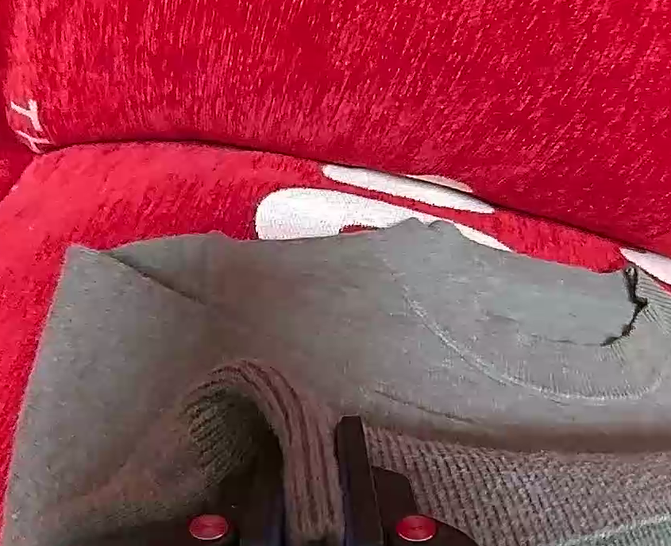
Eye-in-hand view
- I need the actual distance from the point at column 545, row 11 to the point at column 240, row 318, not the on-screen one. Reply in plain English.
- A straight line from the point at column 545, row 11 to the point at column 240, row 318 would be 168 millimetres long.
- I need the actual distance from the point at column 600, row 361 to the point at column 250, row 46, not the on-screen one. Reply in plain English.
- A straight line from the point at column 600, row 361 to the point at column 250, row 46 would be 210 millimetres long.
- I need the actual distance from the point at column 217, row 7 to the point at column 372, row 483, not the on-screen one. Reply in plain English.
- A straight line from the point at column 217, row 7 to the point at column 372, row 483 would be 184 millimetres long.
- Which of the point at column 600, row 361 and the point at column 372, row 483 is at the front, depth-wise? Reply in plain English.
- Between the point at column 372, row 483 and the point at column 600, row 361, the nearer to the camera turns out to be the point at column 372, row 483.
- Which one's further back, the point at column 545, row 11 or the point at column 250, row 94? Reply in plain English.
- Given the point at column 545, row 11 and the point at column 250, row 94, the farther one from the lens is the point at column 250, row 94.
